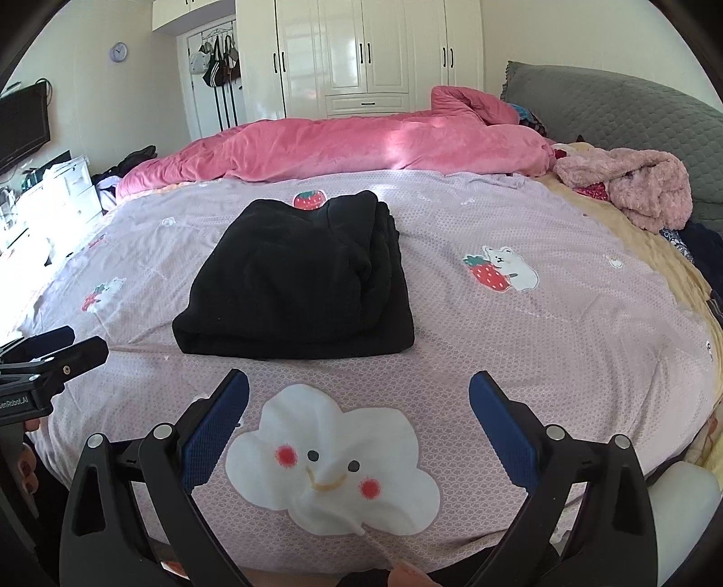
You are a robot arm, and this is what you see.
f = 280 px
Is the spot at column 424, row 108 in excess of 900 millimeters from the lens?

yes

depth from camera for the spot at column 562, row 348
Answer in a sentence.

Its depth is about 195 millimeters.

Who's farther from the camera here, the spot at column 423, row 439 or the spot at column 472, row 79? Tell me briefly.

the spot at column 472, row 79

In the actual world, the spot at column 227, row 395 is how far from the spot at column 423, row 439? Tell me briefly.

About 121 millimeters, straight-line.

